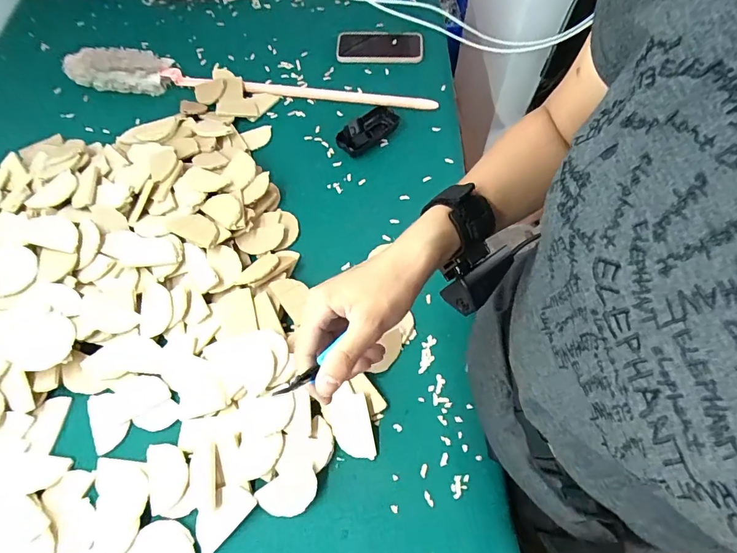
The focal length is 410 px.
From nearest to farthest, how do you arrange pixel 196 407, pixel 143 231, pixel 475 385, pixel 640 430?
1. pixel 640 430
2. pixel 475 385
3. pixel 196 407
4. pixel 143 231

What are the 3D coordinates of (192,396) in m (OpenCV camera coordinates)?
(-0.208, 0.142, 0.484)

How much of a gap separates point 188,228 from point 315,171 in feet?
0.705

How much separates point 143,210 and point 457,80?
31.44 inches

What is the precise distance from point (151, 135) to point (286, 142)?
212mm

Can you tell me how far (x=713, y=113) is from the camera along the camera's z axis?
0.159 metres

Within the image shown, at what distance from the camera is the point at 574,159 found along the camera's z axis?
21.7 cm

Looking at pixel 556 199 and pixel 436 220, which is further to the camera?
pixel 436 220

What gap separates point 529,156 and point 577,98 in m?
0.050

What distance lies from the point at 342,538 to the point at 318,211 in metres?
0.426

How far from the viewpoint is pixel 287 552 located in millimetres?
427

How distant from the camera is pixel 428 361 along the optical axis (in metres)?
0.509

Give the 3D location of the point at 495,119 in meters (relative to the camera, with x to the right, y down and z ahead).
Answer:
(0.318, -0.392, 1.020)

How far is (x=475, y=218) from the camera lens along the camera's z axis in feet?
1.023

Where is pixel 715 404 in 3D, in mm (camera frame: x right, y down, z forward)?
(132, 49, 156)

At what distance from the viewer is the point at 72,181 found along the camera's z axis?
568 mm

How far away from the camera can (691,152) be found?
16.5cm

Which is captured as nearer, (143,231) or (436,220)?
(436,220)

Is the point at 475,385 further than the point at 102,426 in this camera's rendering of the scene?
No

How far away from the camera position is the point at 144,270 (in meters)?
0.536

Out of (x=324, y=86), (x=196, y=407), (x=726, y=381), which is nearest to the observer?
(x=726, y=381)

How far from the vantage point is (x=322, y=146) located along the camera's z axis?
2.225ft

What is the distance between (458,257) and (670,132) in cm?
17.1
